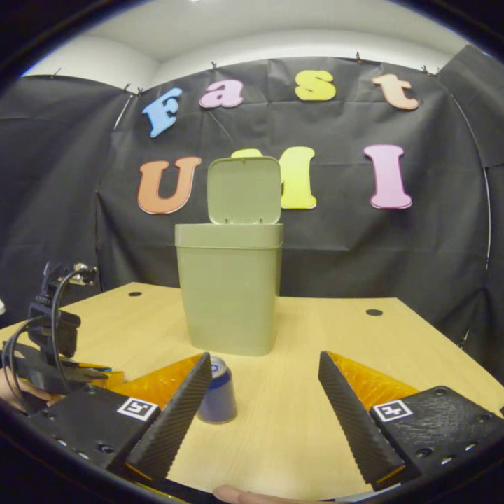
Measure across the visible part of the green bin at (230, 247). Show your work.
Actual span ≈ 19.4 cm
Edges: (178, 256), (280, 256)
Apparent span = 280 − 178 = 102 px
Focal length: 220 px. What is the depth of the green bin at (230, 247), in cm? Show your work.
Distance from the camera = focal length × actual span / apparent span = 220 × 19.4 / 102 = 41.8 cm
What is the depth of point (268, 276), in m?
0.41
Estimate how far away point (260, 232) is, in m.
0.38
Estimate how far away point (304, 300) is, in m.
0.79
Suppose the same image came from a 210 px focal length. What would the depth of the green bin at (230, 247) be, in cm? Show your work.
Distance from the camera = focal length × actual span / apparent span = 210 × 19.4 / 102 = 39.9 cm
